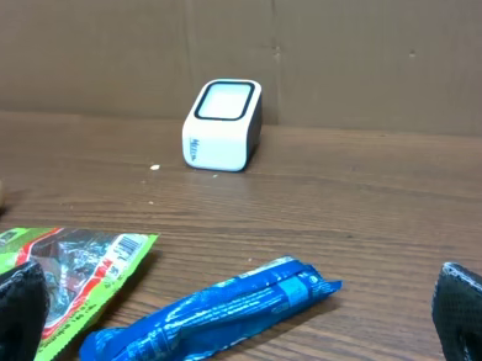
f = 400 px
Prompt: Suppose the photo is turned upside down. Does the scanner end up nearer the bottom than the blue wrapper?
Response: yes

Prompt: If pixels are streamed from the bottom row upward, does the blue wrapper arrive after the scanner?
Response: no

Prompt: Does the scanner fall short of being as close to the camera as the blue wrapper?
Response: yes

